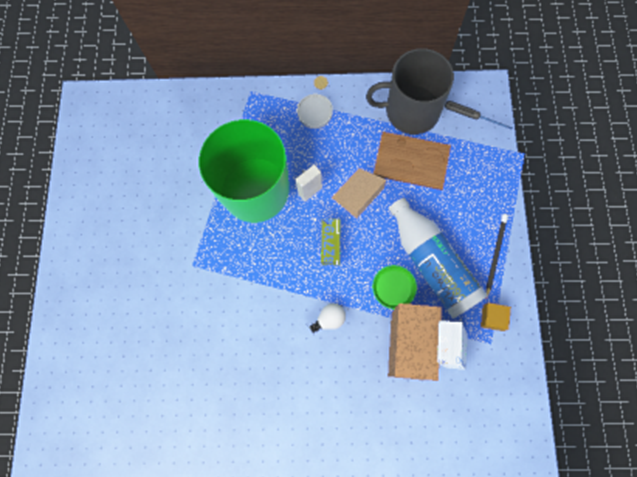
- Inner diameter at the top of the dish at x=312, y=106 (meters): 0.056
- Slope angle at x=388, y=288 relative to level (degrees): 0
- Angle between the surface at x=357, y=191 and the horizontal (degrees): 38
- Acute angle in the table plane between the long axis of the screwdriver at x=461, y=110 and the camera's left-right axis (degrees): 24
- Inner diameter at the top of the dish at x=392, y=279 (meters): 0.063
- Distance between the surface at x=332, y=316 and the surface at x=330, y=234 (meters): 0.122
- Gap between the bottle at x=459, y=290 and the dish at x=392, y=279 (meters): 0.012
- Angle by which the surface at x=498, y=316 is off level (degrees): 0
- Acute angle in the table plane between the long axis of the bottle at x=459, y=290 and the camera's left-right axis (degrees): 58
